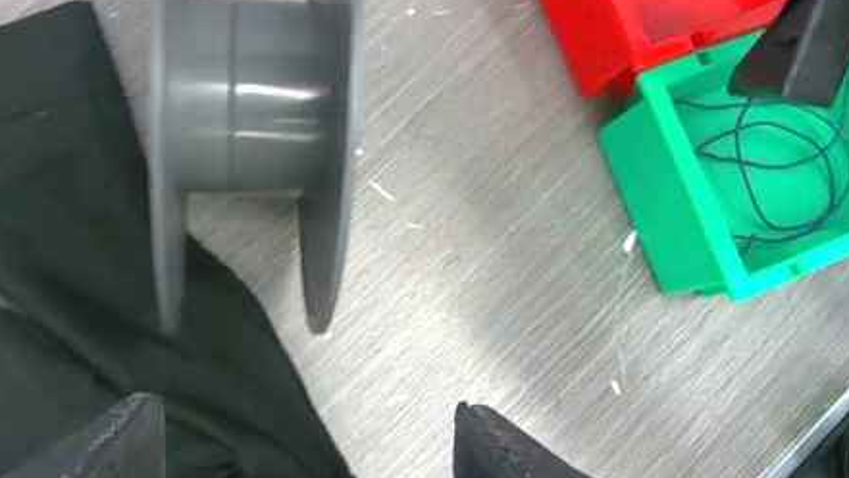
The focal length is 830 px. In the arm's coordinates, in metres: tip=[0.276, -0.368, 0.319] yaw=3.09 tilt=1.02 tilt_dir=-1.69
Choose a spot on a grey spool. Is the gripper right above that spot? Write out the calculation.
Grey spool: pixel (255, 62)
Going straight down, the gripper lands at: (248, 430)
Error right in the picture ≈ -0.004 m
Error up in the picture ≈ 0.138 m
Picture right, in the arm's axes = (cos(yaw), sin(yaw)) = (cos(3.09), sin(3.09)) = (-0.999, 0.052)
Picture up, in the arm's axes = (-sin(yaw), cos(yaw)) = (-0.052, -0.999)
Move = error right × picture right + error up × picture up = -0.004 × (-0.999, 0.052) + 0.138 × (-0.052, -0.999) = (-0.003, -0.138) m
Target = tip + move = (0.276, -0.368) + (-0.003, -0.138) = (0.273, -0.506) m
Distance to move = √((-0.003)² + (-0.138)²) = 0.138 m
Lined up (within 0.02 m)? 0.138 ≥ 0.02, so no
